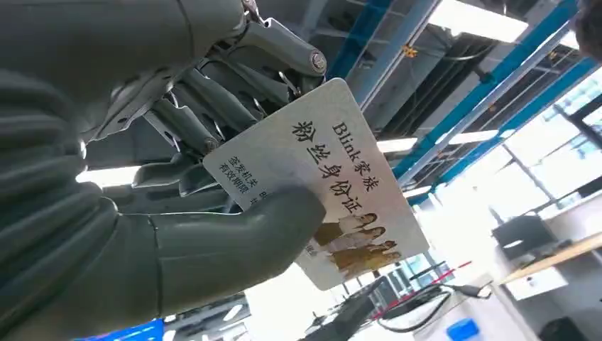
**Estimate the distance from the camera to the surface at [348, 320]. In millimetres, please. Roughly is fine.**
582 mm.

